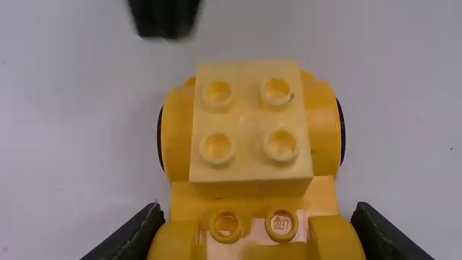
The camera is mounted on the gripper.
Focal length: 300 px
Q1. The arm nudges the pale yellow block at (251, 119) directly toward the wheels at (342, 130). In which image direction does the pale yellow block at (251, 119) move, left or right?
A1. Right.

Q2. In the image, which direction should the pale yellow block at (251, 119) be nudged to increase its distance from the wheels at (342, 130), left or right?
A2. Left.

